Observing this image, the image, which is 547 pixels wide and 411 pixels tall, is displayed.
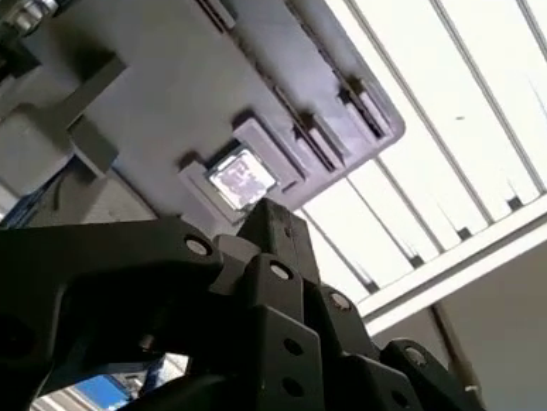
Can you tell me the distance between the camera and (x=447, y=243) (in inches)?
16.33

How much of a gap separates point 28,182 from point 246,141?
158 mm

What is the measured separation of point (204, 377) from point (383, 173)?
0.319 m

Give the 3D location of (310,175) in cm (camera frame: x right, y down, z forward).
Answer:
(2.4, -1.9, 37.8)

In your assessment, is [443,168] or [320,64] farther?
[443,168]

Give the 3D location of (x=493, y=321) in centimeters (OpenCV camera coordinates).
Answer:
(43.7, 23.1, 110.7)

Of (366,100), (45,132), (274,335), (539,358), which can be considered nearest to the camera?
(274,335)

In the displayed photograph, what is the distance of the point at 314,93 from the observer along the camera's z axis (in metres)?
0.355

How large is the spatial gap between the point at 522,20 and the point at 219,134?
0.639ft

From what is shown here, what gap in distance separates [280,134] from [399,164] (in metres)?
0.085

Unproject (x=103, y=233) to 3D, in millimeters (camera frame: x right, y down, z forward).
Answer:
(-31, 5, 100)

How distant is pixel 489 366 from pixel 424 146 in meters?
0.930

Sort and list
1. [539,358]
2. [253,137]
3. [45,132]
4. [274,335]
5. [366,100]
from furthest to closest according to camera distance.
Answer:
[539,358], [253,137], [366,100], [45,132], [274,335]

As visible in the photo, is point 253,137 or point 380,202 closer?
point 253,137

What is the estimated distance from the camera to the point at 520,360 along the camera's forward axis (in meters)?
1.151

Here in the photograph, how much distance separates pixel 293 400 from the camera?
7.8cm

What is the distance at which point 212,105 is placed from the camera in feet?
1.175

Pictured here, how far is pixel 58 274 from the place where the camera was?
0.278 ft

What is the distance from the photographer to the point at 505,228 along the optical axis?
0.408 m

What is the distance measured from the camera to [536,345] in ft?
3.727

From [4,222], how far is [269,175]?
165mm

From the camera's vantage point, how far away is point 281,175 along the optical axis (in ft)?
1.224

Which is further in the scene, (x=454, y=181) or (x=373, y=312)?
(x=373, y=312)
